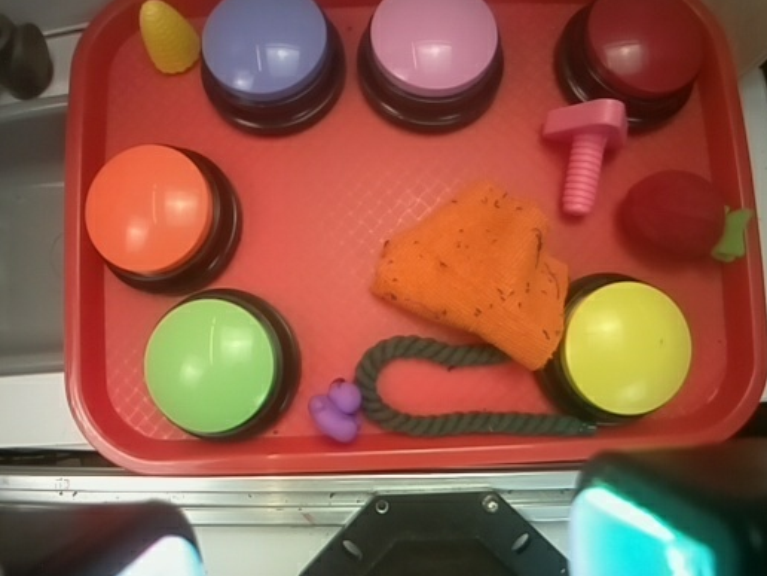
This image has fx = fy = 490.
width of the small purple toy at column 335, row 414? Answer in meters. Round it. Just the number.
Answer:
0.03
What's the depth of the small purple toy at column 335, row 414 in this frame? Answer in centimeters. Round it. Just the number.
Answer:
26
